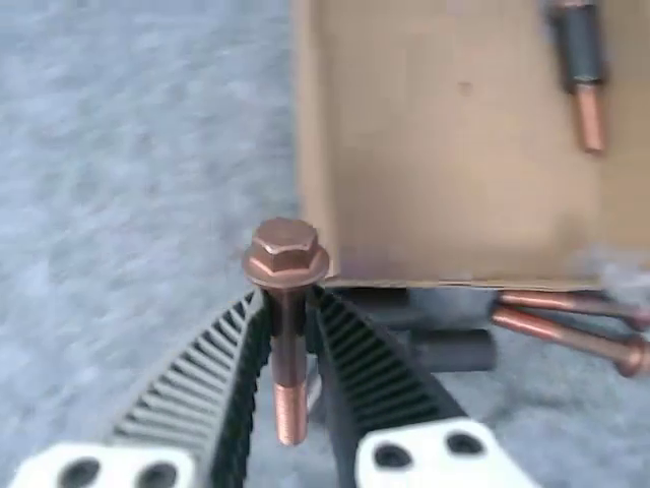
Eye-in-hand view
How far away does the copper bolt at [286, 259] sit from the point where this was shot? 110 mm
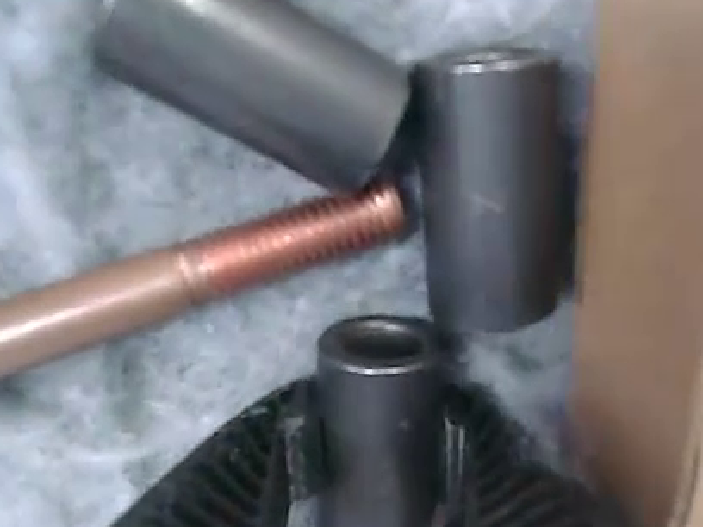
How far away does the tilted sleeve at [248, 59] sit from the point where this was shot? 101 mm
